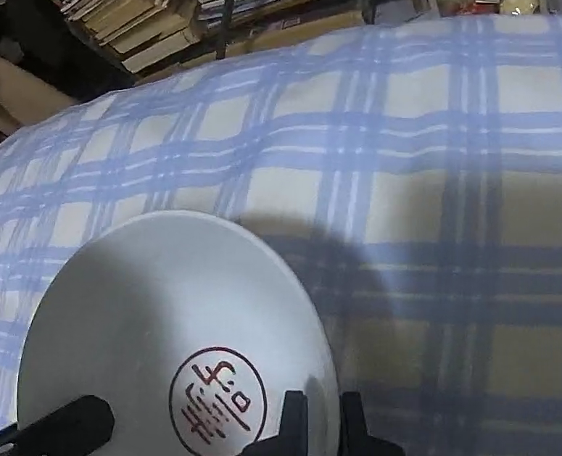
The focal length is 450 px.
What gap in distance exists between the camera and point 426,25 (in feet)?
0.664

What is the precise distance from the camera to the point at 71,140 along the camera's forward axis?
1.037ft

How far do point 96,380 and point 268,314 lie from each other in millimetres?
73

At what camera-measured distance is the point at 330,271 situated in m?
0.160

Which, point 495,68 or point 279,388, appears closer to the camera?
point 279,388

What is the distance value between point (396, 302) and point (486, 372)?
0.126 ft

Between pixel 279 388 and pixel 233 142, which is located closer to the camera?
pixel 279 388

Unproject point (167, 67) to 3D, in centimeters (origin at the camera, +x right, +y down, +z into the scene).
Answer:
(-26.7, -38.2, 98.4)

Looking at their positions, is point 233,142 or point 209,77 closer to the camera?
point 233,142

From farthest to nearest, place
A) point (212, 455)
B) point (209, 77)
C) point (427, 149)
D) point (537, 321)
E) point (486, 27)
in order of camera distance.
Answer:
point (209, 77) → point (486, 27) → point (427, 149) → point (212, 455) → point (537, 321)

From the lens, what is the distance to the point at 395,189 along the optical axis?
0.162 m

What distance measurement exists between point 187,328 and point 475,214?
0.358ft

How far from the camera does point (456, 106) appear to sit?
0.167 meters

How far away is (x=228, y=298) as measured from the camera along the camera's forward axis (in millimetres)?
144

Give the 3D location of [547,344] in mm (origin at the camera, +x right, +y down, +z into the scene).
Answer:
(78, 32, 111)

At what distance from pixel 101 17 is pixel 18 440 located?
959mm

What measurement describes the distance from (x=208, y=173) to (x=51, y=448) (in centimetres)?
13.9

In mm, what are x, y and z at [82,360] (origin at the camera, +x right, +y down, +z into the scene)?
(-74, 46, 148)

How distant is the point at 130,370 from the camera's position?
15.6 cm

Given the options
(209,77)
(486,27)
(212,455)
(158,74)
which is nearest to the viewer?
(212,455)

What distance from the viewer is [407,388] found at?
0.419 feet

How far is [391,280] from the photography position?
0.148 metres

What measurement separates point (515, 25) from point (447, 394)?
0.560ft
